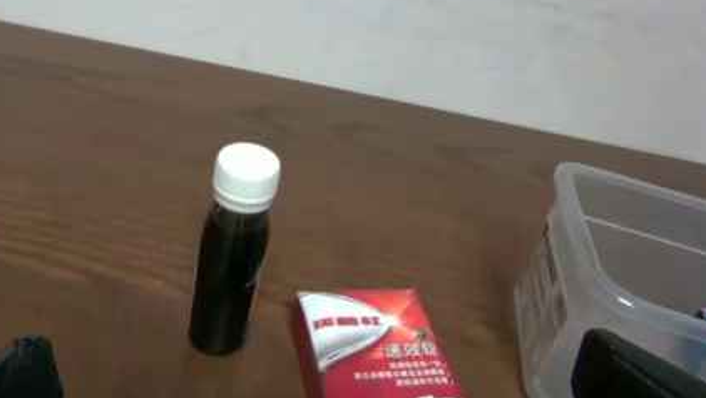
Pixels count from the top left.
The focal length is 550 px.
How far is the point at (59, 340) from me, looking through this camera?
Around 27.0cm
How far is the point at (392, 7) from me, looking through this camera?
Around 55.1cm
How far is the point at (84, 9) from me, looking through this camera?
Around 54.9cm
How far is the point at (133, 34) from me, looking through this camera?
Around 56.6cm
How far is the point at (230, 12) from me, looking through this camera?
Around 55.2cm
